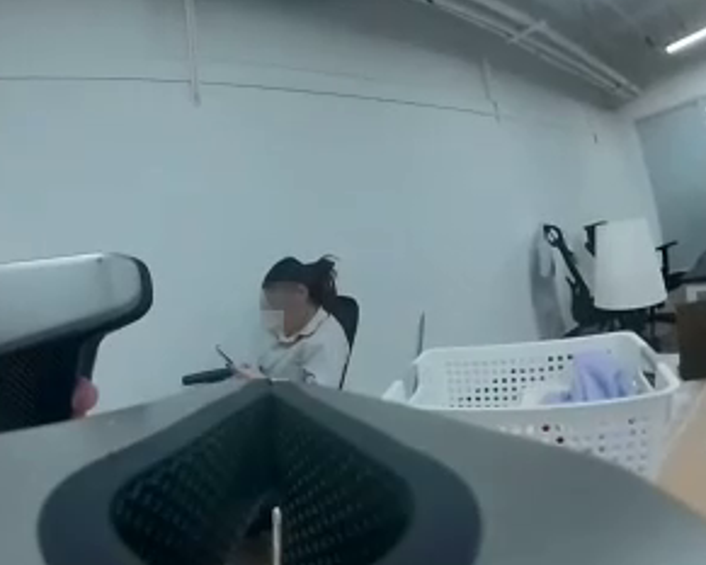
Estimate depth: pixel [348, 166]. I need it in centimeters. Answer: about 200 cm
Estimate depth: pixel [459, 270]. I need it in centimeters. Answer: about 246 cm
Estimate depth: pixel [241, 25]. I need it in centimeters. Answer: about 163 cm
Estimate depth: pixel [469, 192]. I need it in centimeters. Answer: about 257 cm
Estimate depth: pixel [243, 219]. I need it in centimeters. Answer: about 166 cm
